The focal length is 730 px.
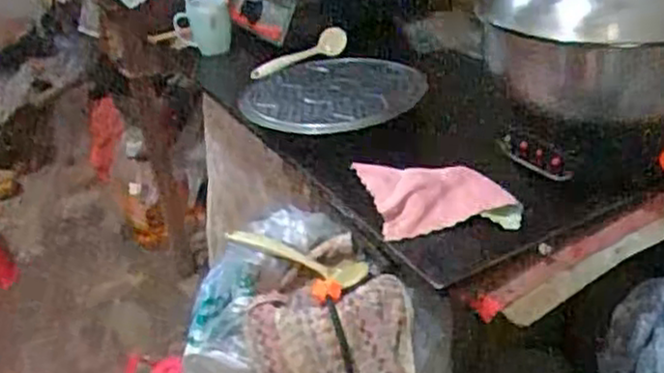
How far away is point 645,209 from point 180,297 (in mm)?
1444

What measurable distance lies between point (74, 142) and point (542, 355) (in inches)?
74.18

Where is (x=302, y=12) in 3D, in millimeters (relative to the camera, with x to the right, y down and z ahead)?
(-63, -370, 1564)

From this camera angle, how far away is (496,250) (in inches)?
35.31

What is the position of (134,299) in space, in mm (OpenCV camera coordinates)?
(-563, 322, 2120)

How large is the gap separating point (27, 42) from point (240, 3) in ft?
3.729

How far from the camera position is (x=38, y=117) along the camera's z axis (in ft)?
8.208

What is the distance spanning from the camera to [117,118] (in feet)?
7.866

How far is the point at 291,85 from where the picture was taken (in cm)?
125.4

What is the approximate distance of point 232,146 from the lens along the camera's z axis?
1.692 m

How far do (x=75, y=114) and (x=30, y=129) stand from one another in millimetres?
179

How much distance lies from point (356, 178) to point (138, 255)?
4.065 ft

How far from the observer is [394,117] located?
3.581 ft

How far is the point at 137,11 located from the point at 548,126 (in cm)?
105.9

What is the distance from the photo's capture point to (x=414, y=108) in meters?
1.091

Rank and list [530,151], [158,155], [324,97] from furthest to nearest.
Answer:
[158,155] → [324,97] → [530,151]

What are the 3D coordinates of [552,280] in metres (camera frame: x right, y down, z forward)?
(0.264, 0.113, 0.871)

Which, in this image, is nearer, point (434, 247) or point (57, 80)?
point (434, 247)

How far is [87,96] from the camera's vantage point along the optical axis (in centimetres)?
245.8

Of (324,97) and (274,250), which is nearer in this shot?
(274,250)

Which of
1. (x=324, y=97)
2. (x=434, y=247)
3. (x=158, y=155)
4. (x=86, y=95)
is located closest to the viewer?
(x=434, y=247)

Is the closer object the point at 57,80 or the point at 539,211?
the point at 539,211

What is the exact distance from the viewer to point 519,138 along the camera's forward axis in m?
0.995
